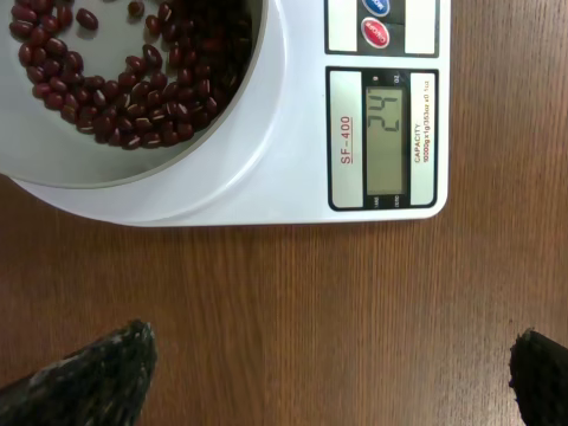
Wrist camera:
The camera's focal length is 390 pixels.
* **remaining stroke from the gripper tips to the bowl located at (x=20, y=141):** 2.5 inches
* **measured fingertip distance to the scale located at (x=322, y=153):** 4.3 inches
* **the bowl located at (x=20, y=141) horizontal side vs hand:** left
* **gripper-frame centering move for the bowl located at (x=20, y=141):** left 4.5 inches, up 1.4 inches
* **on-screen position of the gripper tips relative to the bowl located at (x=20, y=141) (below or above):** below
